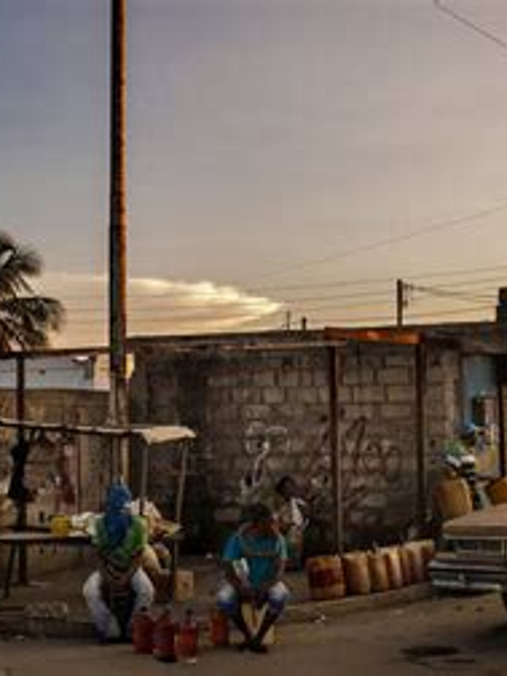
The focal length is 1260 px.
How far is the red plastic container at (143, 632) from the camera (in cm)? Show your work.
Edges: (144, 610), (142, 654)
Physical size ≈ 37.2 cm
Size in the image = √((144 − 142)² + (654 − 610)²) = 44 px
Distance from the camera = focal length × physical size ÷ size in the image = 1260 × 37.2 ÷ 44 = 1065.3 cm
